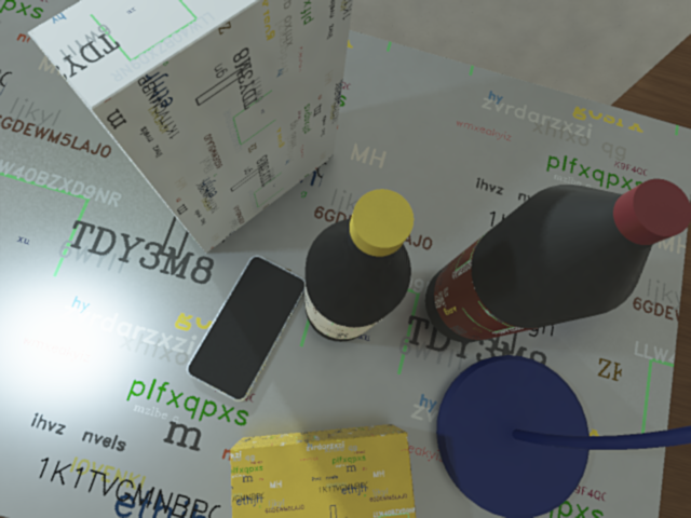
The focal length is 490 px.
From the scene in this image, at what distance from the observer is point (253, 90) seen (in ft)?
1.111

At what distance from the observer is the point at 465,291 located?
407 millimetres

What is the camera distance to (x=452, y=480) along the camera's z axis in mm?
490

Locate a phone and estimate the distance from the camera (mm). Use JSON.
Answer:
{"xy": [246, 328], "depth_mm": 510}

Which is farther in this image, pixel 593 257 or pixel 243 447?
pixel 243 447

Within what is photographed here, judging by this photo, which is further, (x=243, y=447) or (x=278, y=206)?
(x=278, y=206)

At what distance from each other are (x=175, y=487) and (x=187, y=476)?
14 mm

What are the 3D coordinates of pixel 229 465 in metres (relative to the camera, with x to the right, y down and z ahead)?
(-0.114, 0.203, 0.486)

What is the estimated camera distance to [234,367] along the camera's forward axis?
500 mm

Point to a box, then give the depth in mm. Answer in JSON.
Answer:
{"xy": [208, 95], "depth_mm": 308}

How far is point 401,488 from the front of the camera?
417 mm

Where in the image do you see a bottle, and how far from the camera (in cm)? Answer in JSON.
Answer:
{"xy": [360, 267], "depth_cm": 28.2}

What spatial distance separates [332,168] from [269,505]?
0.350 metres

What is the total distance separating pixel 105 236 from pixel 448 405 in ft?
1.317

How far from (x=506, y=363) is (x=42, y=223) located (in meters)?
0.512

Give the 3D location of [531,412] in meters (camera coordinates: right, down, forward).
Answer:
(0.190, 0.157, 0.503)

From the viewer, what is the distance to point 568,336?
54.3 cm

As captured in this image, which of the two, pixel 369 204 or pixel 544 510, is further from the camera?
pixel 544 510

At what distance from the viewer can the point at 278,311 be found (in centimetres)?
51.7

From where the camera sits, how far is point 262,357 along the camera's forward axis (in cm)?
50.4
